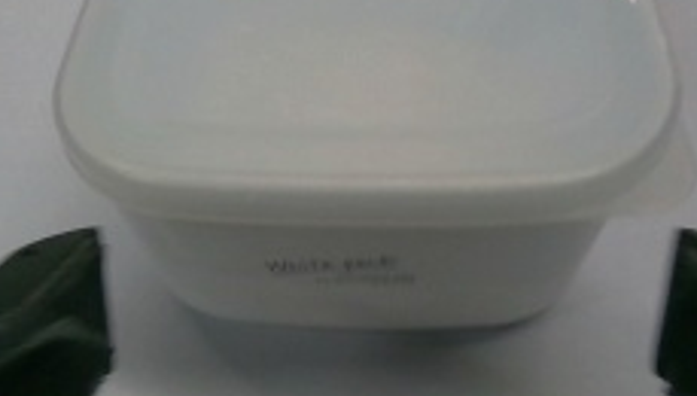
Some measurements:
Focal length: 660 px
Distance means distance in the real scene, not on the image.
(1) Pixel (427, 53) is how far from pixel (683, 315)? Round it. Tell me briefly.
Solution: It's about 0.06 metres.
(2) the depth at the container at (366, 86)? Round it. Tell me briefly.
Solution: The camera is 0.12 metres from the container at (366, 86).
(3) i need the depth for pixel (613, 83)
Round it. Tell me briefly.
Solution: Looks like 0.12 metres.
